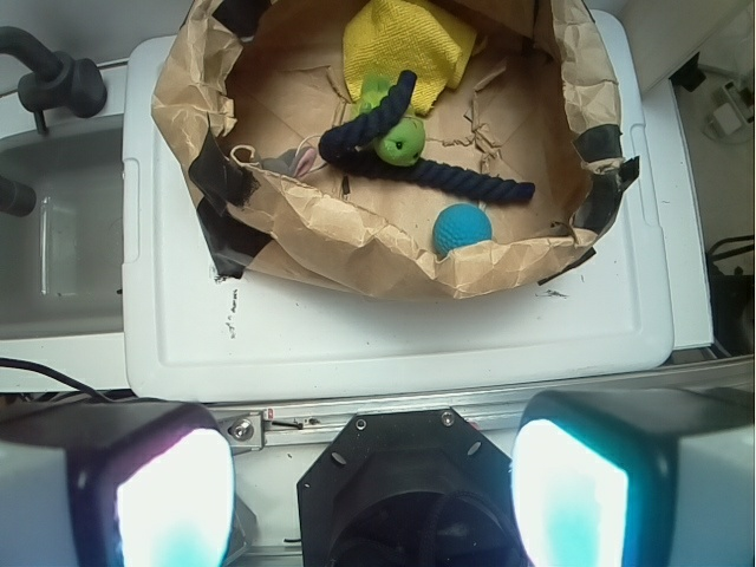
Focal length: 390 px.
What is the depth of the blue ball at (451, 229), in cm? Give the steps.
Physical size ≈ 4.1 cm
Edge pixels: (432, 237), (486, 216)
Size in the image = √((486 - 432)² + (237 - 216)²) = 58 px
Distance from the camera = focal length × physical size / size in the image = 390 × 4.1 / 58 = 27.6 cm
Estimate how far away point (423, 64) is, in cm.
29.3
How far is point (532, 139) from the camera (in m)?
0.301
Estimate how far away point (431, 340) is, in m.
0.313
